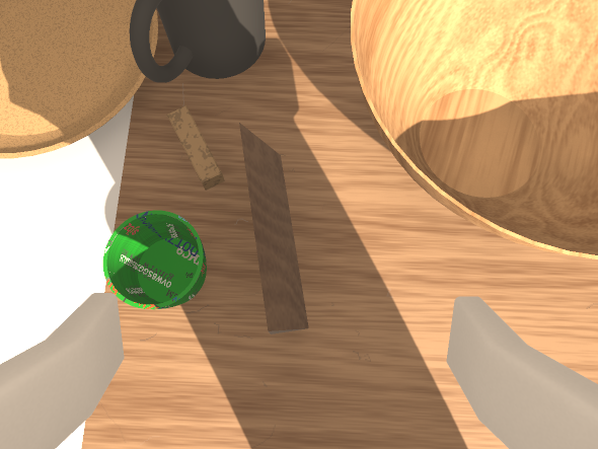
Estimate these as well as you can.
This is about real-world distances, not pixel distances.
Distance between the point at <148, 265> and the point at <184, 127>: 8.8 cm
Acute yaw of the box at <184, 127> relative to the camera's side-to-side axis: 61 deg
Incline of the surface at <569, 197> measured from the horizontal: 56 deg
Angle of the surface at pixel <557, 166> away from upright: 36 deg
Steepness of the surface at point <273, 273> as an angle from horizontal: 66 deg
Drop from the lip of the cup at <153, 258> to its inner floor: 3.7 cm
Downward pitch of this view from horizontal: 75 deg
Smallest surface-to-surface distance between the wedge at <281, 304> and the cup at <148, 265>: 2.8 cm
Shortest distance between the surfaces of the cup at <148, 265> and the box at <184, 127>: 3.1 cm
